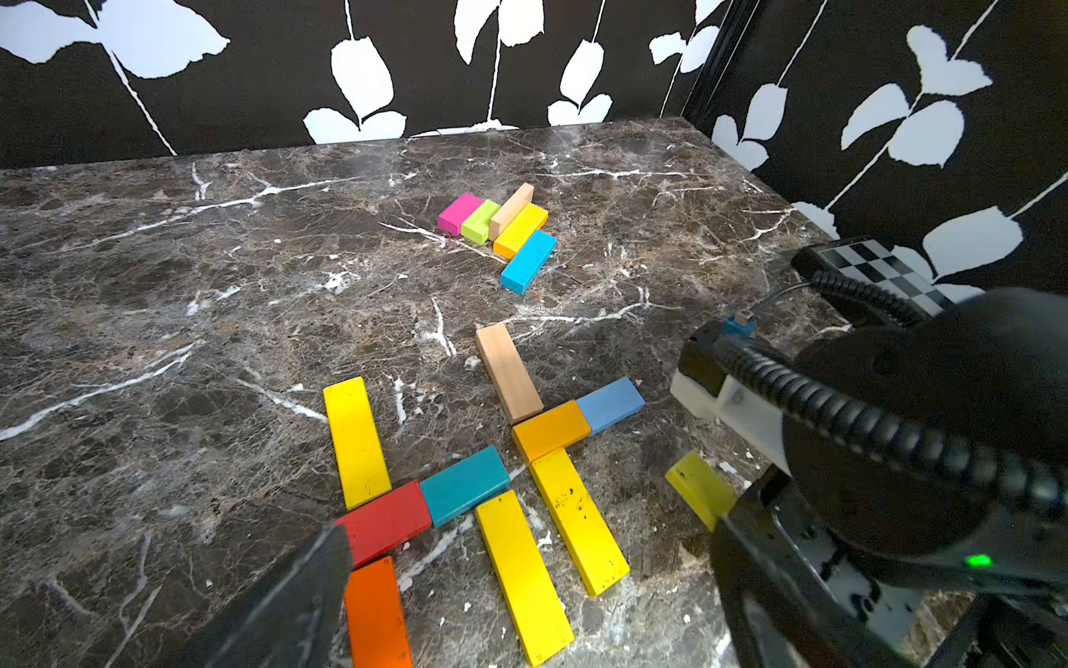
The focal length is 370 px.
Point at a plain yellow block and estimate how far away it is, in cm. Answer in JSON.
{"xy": [523, 575], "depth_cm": 24.2}
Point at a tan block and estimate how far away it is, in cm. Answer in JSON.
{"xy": [508, 373], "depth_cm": 32.9}
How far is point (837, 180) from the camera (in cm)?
62.6
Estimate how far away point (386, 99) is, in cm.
54.2
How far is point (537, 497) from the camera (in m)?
0.28
